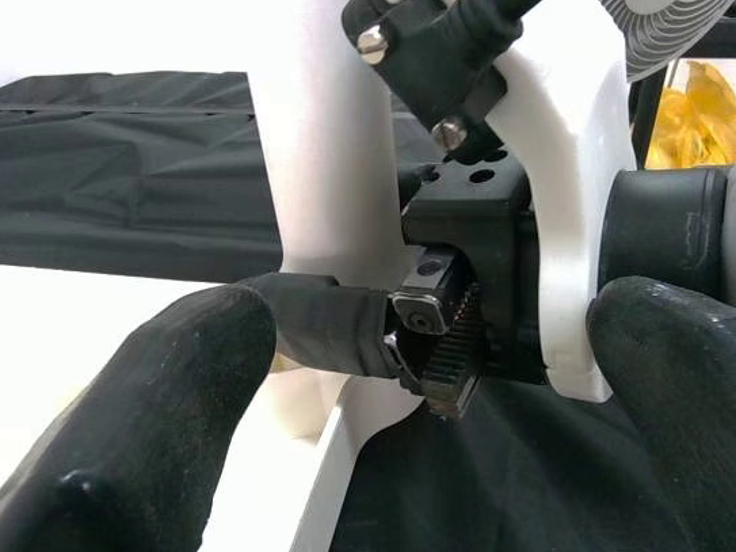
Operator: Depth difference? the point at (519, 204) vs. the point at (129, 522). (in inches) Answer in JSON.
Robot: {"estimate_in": 2.1}
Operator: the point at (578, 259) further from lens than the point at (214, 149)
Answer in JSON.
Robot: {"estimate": false}
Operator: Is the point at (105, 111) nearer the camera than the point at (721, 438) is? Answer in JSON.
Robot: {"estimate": false}
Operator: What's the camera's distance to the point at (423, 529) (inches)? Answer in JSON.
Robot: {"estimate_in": 6.0}
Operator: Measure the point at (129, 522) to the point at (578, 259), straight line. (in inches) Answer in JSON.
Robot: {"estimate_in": 3.4}
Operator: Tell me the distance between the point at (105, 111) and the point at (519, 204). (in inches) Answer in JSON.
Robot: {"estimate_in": 16.0}
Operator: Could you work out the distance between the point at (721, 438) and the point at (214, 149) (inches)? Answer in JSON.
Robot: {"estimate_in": 13.2}
